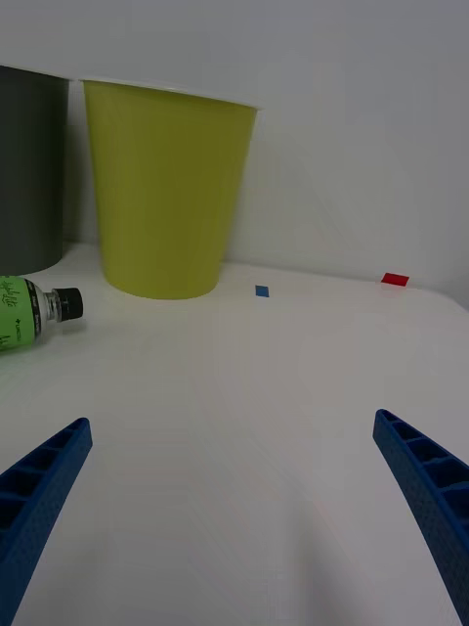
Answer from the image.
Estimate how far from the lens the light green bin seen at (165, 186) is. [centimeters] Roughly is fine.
41 centimeters
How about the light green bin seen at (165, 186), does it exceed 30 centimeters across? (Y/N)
N
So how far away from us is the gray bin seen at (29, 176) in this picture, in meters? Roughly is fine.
0.44 meters
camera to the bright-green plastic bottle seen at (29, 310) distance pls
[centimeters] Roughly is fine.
33 centimeters
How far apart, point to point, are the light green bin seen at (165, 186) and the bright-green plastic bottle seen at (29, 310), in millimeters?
186 millimeters
